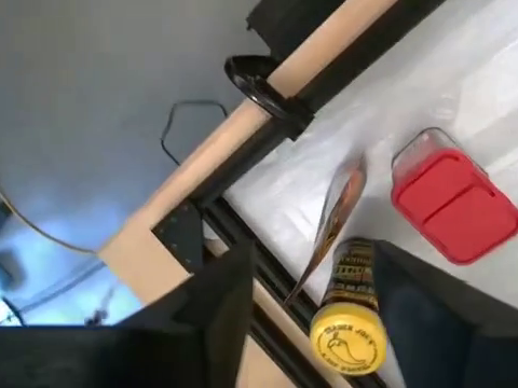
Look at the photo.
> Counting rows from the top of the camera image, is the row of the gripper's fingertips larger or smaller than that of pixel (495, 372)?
Smaller.
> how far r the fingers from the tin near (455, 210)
12.4cm.
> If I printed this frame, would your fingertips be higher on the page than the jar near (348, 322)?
Yes.
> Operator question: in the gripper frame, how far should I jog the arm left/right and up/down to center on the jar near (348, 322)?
Right by 2.8cm, then down by 8.9cm.
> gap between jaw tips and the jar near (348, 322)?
12.1cm.
